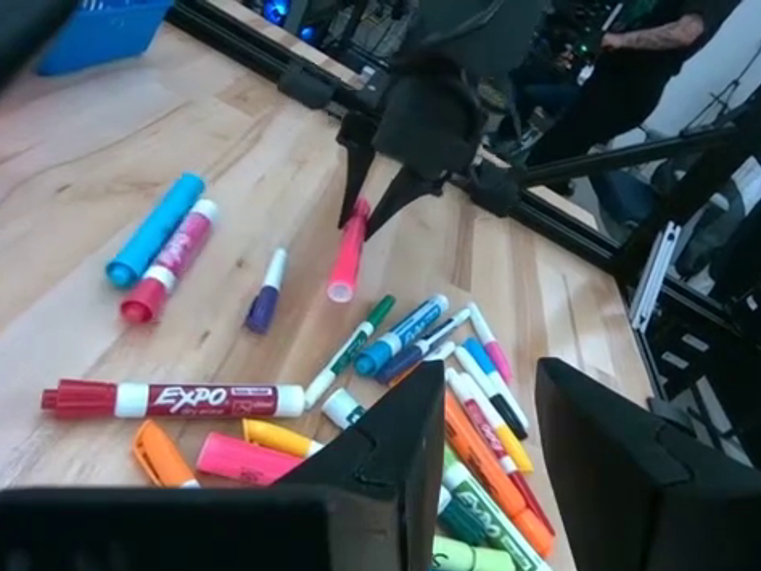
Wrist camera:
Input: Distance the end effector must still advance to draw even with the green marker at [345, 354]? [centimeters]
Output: Close to 22.1 cm.
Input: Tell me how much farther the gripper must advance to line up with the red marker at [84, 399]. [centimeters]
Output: 11.1 cm along the approach axis.
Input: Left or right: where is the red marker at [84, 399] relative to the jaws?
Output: Confirmed: left.
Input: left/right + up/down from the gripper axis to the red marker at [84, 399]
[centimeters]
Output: Aligning the claw with the red marker at [84, 399] in gripper coordinates takes 17.9 cm left and 7.2 cm down.
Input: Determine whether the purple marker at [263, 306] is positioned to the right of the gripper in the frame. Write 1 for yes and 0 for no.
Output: 0
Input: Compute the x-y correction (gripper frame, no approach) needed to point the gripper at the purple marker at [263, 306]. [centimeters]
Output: The gripper should go 13.2 cm left and 6.9 cm down.
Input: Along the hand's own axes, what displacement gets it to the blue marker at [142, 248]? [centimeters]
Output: The fingertips will meet the blue marker at [142, 248] after a gripper-frame move of 19.7 cm left, 2.6 cm down and 20.9 cm forward.
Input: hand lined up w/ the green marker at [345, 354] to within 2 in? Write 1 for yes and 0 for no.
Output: 0
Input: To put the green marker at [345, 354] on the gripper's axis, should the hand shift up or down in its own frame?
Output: To aim directly at the green marker at [345, 354], the end effector must shift, in its own frame, down.
